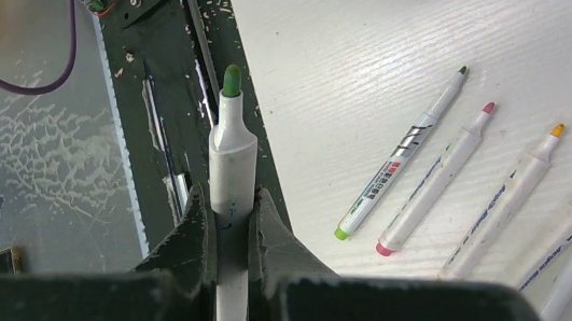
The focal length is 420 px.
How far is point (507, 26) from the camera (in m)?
0.229
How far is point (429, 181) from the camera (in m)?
0.246
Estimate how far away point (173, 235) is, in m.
0.099
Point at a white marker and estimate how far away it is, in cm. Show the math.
Position in the image: (458, 152)
Edges: (381, 253), (493, 104)
Apparent size = √((493 − 381)² + (253 − 104)²) = 186 px
Real size ≈ 11.0 cm
Depth = focal length × real size / apparent size = 420 × 11.0 / 186 = 24.8 cm
